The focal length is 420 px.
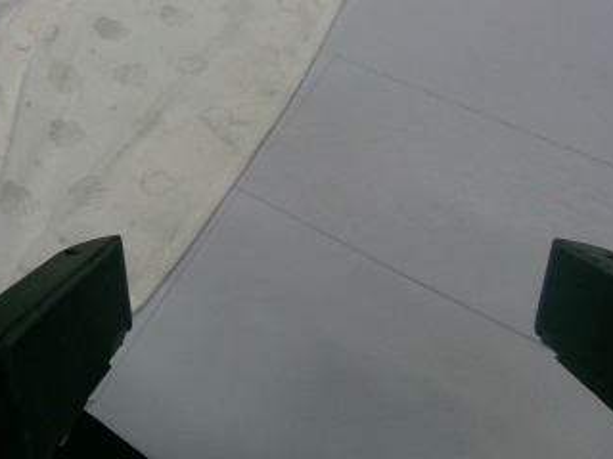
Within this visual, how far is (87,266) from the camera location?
0.241 ft

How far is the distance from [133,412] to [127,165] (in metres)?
0.107

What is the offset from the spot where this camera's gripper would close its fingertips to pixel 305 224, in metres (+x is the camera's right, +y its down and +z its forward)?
(-0.005, -0.008, 0.070)

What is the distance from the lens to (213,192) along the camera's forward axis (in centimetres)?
18.7

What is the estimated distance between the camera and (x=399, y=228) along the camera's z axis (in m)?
0.182

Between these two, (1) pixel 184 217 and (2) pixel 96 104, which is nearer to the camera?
(1) pixel 184 217

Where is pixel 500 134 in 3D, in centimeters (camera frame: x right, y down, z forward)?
(9.2, -4.5, 19.9)

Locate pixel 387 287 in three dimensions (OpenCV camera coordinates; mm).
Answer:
(33, 24, 172)

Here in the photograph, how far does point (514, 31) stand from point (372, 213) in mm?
134

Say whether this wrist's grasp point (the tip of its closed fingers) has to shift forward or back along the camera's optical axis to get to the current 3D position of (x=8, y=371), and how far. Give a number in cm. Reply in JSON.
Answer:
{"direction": "back", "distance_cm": 5.9}

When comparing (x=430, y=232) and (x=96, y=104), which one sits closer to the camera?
(x=430, y=232)

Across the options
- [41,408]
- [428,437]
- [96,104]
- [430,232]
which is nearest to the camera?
[41,408]

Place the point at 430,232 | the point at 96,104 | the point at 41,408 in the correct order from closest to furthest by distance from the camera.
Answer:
1. the point at 41,408
2. the point at 430,232
3. the point at 96,104

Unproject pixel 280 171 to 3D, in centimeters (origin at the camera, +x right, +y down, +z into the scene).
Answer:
(-1.2, -2.7, 19.3)

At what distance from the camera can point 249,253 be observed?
0.178 meters

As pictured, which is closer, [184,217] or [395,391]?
[395,391]

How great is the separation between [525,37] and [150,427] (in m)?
0.256

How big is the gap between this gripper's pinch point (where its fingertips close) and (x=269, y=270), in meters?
0.067

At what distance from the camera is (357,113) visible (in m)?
0.205

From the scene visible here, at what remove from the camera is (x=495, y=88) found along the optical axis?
0.209 meters

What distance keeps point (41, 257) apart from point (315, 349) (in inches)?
4.77

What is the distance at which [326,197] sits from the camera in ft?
0.616

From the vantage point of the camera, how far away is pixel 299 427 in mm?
152

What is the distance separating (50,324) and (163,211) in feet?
0.411

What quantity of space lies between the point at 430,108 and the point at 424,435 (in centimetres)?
14.6

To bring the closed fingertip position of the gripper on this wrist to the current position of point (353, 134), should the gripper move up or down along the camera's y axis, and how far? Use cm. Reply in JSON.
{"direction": "up", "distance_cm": 5.2}

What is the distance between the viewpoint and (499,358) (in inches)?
6.33
